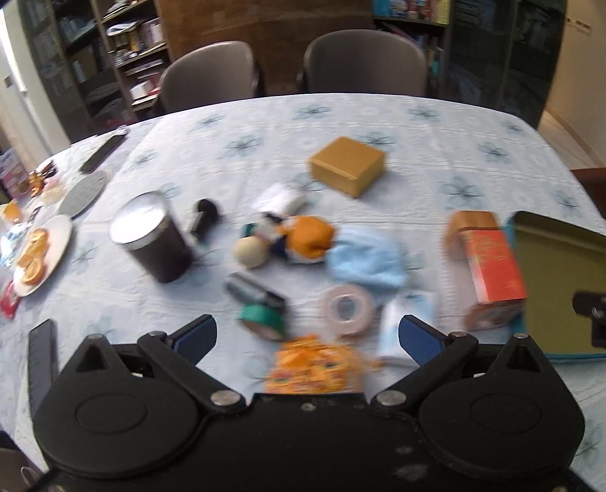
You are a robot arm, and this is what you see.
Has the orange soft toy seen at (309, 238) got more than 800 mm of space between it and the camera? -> no
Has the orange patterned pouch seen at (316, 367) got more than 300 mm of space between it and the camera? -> no
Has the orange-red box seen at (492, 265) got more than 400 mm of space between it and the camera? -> no
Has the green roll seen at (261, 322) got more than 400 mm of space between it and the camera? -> no
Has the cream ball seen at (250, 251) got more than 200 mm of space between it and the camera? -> yes
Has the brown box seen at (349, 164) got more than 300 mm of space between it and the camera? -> yes
